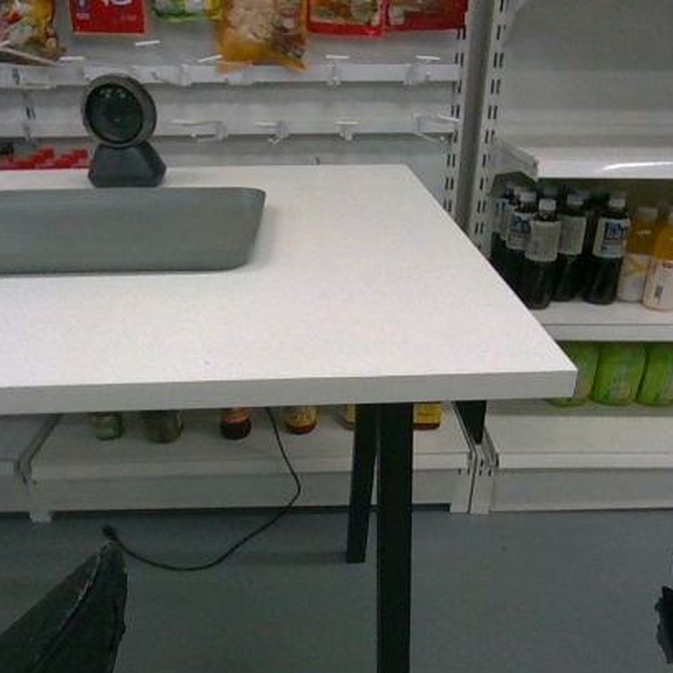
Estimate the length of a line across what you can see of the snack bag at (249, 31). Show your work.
Real size ~ 17.4 cm
Opposite edges: (217, 30), (304, 34)
Size in pixels = sqrt((304 - 217)**2 + (34 - 30)**2) = 87 px
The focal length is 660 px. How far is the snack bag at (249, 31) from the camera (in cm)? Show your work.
Distance = focal length * real size / size in pixels = 660 * 17.4 / 87 = 132.0 cm
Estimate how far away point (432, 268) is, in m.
0.610
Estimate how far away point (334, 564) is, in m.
1.333
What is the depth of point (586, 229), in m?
1.317
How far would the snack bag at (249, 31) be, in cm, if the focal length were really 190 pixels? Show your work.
Distance = focal length * real size / size in pixels = 190 * 17.4 / 87 = 38.0 cm
